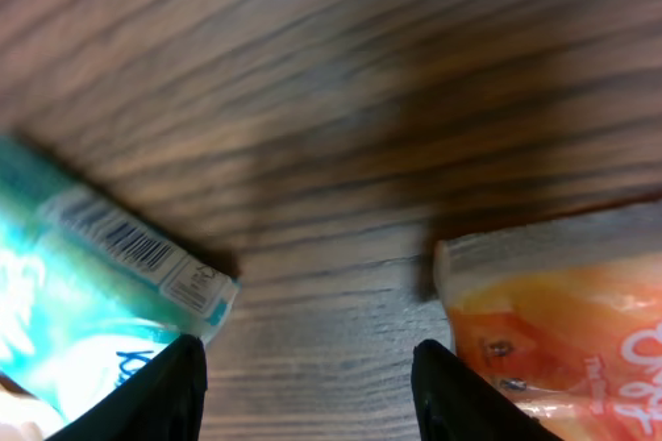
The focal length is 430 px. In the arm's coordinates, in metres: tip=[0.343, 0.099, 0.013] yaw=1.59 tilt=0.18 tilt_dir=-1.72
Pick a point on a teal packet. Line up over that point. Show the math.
Teal packet: pixel (42, 281)
Where the gripper would land: (326, 302)
Gap right in the image ≈ -0.067 m
Gap up in the image ≈ 0.011 m
Image right, in the arm's axes = (cos(yaw), sin(yaw)) = (cos(1.59), sin(1.59)) = (-0.019, 1.000)
Image up, in the arm's axes = (-sin(yaw), cos(yaw)) = (-1.000, -0.019)
Move = gap right · image right + gap up · image up = -0.067 · (-0.019, 1.000) + 0.011 · (-1.000, -0.019) = (-0.010, -0.067) m
Goal = tip + move = (0.343, 0.099) + (-0.010, -0.067) = (0.333, 0.032) m
Distance to move = √((-0.010)² + (-0.067)²) = 0.068 m
Already lined up (within 0.02 m)? 0.068 ≥ 0.02, so no
